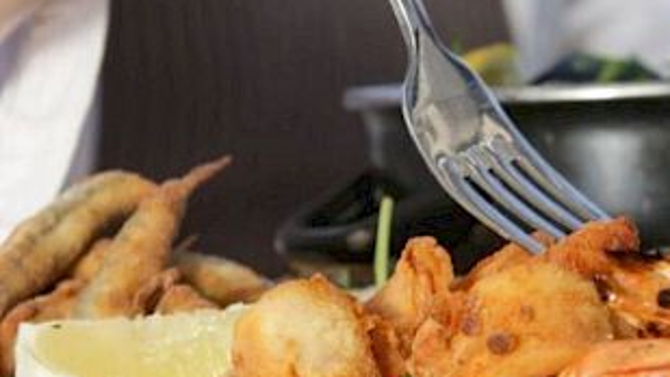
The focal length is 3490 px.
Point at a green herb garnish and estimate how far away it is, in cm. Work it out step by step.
Pixel: (382, 241)
Edge pixels: (380, 284), (387, 198)
Span in pixels = sqrt((387 - 380)**2 + (284 - 198)**2) = 86 px
Actual span ~ 2.5 cm
Distance = focal length * actual span / span in pixels = 3490 * 2.5 / 86 = 101.5 cm
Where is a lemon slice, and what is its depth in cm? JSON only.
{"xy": [120, 371], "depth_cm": 87.9}
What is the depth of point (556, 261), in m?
0.800
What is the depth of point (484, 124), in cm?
91.7
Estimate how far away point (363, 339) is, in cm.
81.9
